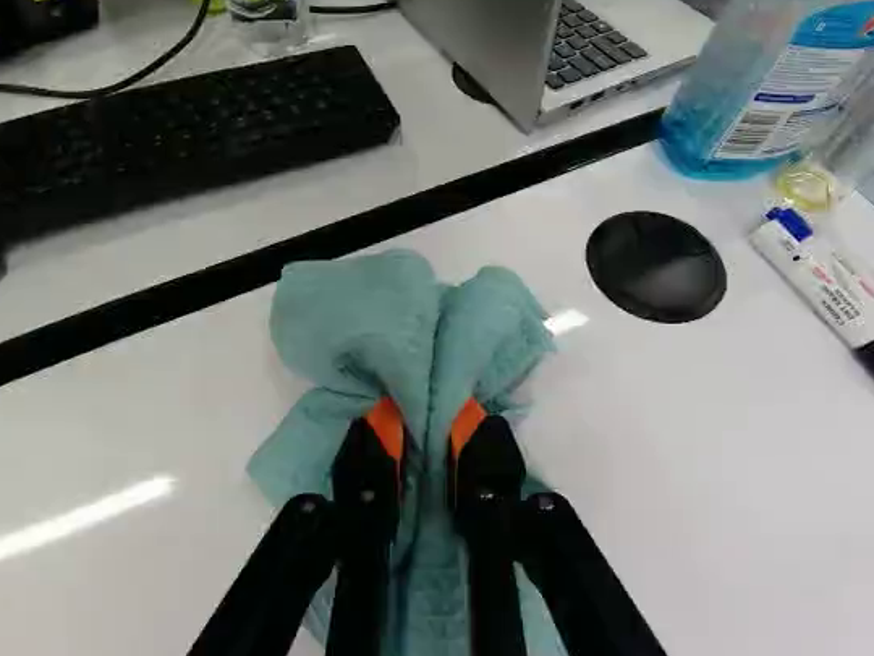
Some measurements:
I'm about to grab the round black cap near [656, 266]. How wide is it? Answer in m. 0.093
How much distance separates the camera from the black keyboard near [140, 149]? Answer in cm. 26.0
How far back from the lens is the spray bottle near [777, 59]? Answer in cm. 20.9
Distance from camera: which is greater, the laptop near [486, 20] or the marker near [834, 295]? laptop
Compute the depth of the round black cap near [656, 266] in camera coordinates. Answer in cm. 25.5
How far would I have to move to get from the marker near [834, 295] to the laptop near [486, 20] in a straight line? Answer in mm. 293
